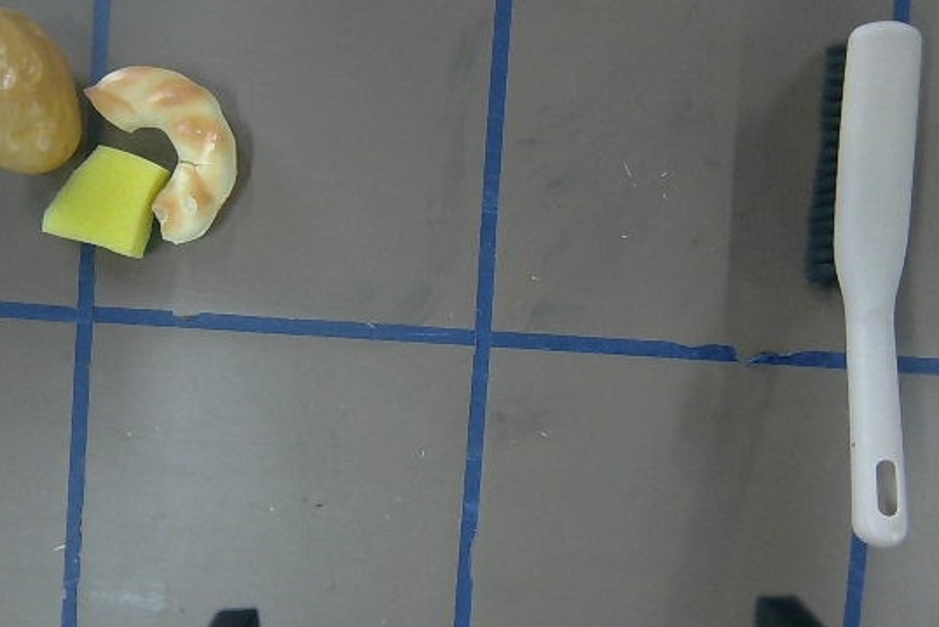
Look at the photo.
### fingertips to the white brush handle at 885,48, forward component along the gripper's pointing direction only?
0.294m

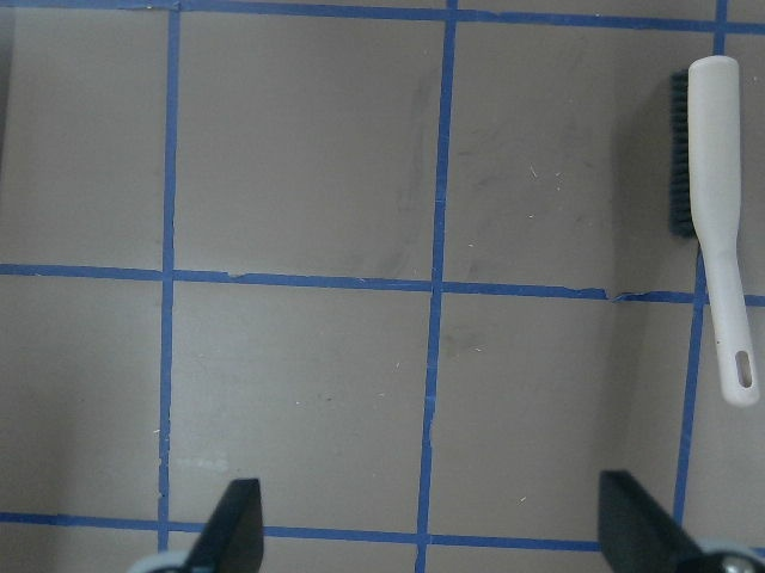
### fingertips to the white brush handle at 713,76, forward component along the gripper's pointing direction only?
0.302m

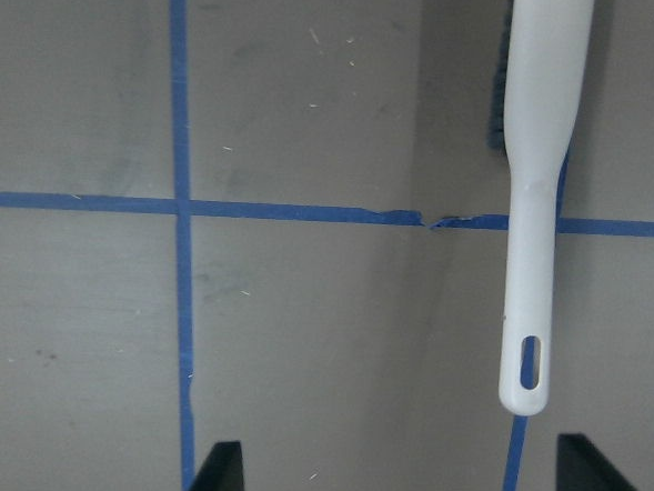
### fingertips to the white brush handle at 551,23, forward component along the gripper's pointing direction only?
0.117m

